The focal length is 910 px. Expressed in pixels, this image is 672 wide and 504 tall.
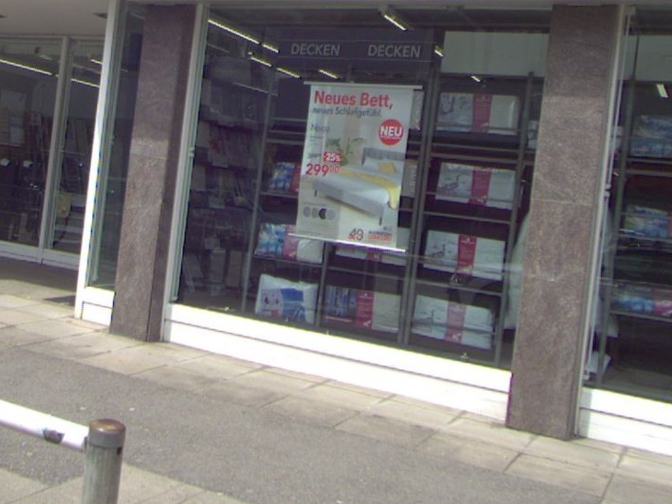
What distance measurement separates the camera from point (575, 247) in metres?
6.14

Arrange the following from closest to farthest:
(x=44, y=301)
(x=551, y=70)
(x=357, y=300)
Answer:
(x=551, y=70), (x=357, y=300), (x=44, y=301)

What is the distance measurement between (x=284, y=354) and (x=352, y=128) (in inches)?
69.7

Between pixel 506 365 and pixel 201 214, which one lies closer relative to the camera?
pixel 506 365

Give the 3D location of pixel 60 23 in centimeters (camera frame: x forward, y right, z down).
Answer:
(987, -313, -250)

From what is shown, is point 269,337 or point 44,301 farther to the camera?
point 44,301

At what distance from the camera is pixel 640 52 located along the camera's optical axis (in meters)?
7.03

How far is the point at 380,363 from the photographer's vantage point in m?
6.84

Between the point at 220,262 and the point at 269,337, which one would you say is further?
the point at 220,262

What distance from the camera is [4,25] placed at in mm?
10313

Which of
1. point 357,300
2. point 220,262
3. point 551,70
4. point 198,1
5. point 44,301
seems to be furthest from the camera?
point 220,262

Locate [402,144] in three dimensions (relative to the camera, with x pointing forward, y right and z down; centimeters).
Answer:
(689, 48, -77)

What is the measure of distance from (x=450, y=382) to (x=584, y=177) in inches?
64.6

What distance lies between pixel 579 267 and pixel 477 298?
142 centimetres

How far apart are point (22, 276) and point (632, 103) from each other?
6499 millimetres

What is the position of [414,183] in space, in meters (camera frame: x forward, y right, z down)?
(7.67, 0.62, -0.55)

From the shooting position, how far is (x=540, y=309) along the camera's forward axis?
243 inches

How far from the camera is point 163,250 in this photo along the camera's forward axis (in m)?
7.35

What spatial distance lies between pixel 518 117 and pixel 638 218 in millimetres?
1159

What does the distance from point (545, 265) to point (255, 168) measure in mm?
4259

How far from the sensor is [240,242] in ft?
31.7

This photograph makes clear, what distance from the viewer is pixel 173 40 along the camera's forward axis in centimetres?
723

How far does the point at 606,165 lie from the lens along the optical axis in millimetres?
6227
